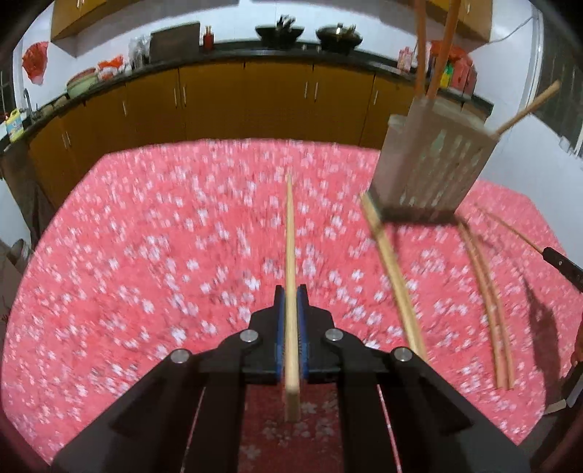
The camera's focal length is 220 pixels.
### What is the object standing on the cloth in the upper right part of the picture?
It is a greyish container holding long wooden sticks.

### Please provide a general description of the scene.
The scene shows a kitchen area with a table covered by a red cloth bearing a white floral pattern. Several slender wooden sticks lie on the cloth, and a black gripper is visible at the bottom. Wooden cabinets with a dark countertop stand in the background.

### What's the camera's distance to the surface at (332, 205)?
approx. 25cm

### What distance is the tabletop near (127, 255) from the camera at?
approx. 18cm

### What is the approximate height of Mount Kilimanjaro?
About 5,895 metres

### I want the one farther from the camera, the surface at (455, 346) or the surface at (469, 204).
the surface at (469, 204)

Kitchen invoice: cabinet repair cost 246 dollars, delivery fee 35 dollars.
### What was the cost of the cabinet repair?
246 dollars

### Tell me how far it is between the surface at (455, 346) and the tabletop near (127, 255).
approx. 32cm

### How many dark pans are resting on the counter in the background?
There are two dark pans on the counter.

